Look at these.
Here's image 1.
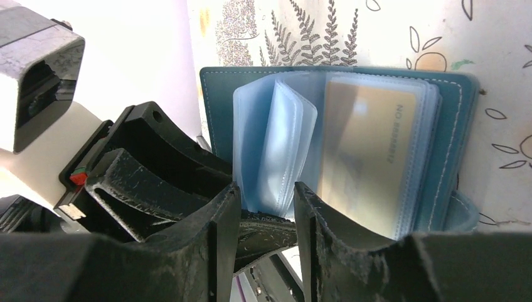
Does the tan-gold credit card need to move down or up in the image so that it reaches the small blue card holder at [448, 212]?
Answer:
Down
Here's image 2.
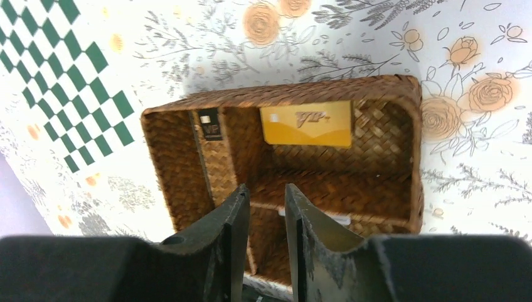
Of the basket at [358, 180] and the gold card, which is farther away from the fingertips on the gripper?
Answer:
The basket
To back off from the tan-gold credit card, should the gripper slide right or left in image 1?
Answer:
Left
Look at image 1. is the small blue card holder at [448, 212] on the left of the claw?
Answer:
Nope
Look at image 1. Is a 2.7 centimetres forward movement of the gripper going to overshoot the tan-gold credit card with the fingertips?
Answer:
Yep
